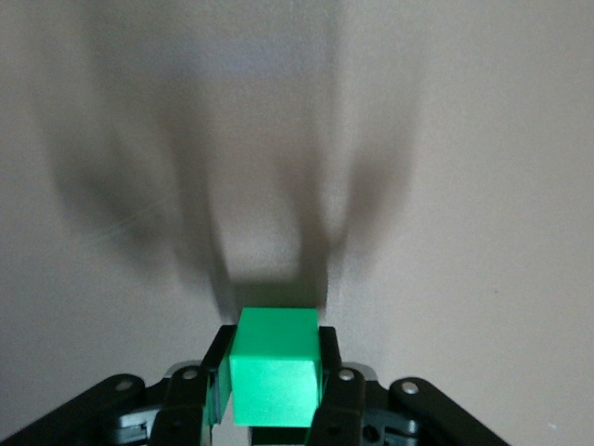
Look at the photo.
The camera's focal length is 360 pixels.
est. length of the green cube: 48 millimetres
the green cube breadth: 33 millimetres
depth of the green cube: 129 millimetres
